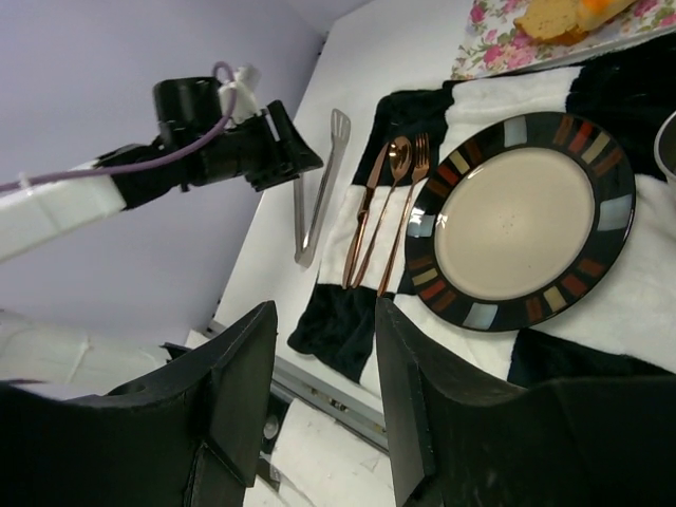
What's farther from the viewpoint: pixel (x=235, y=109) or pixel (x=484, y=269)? I think pixel (x=235, y=109).
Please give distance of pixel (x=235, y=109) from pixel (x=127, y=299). Looks like 46.0 centimetres.
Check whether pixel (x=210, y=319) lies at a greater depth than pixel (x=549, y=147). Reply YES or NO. YES
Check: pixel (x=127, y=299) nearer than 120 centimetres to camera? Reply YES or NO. YES
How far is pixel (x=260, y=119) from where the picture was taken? Maybe 51.8 centimetres.
